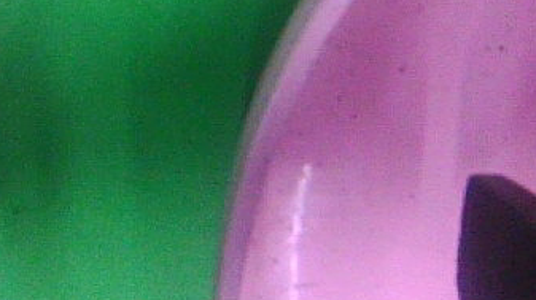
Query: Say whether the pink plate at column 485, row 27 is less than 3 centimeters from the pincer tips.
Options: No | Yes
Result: No
